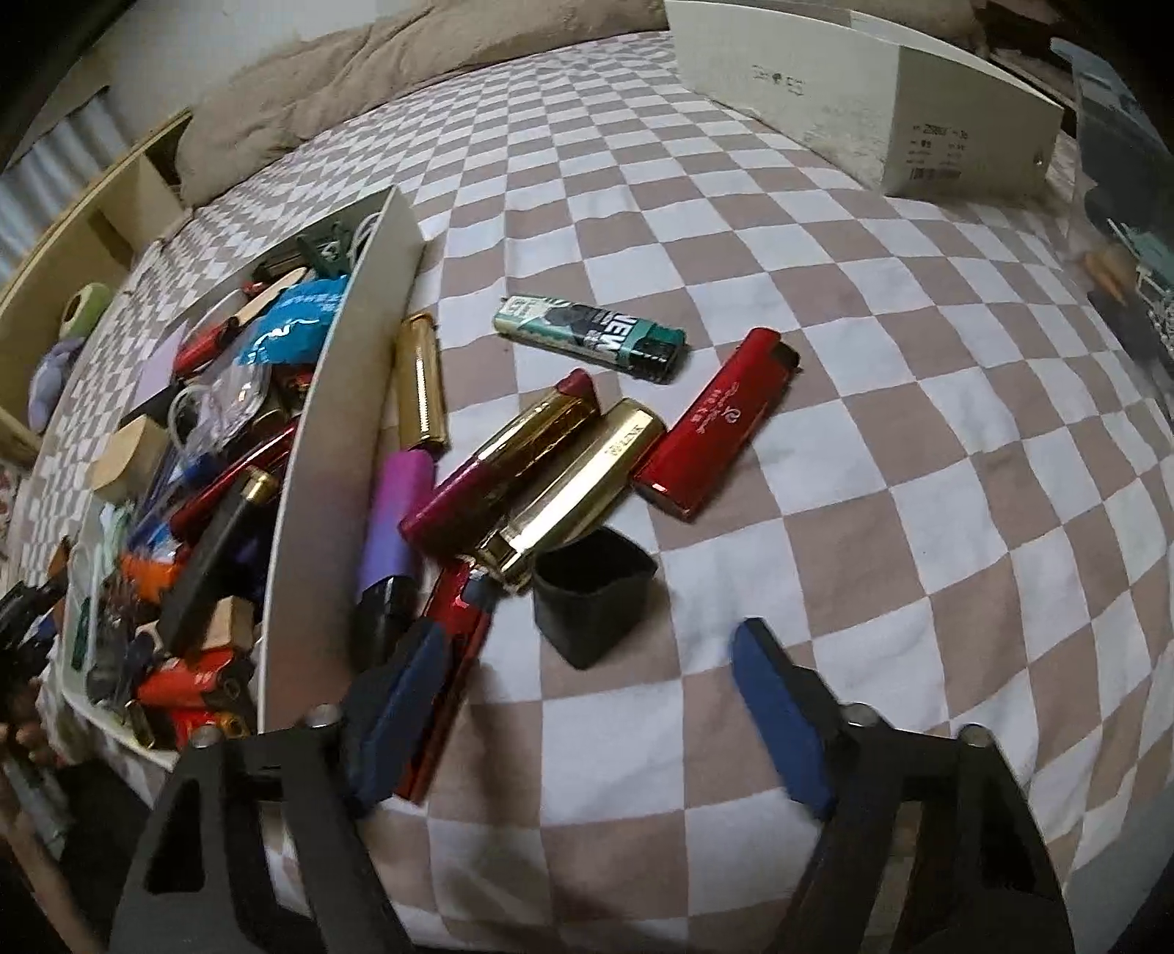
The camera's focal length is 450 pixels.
Operator: Determine the physical width of the red lighter at (720, 422). Report lengths in inches. A rough figure will do.
Robot: I'd say 1 inch.
Operator: How far away does the gold lipstick at (579, 483) sit from the point where this was shot (inches)? A rough figure will do.
Robot: Close to 6 inches.
Operator: farther from camera: the purple tube at (392, 514) or the black cap at (591, 601)?
Robot: Farther: the purple tube
Operator: closer one? the maroon tube at (499, 461) / the green lighter at (591, 338)
Robot: the maroon tube
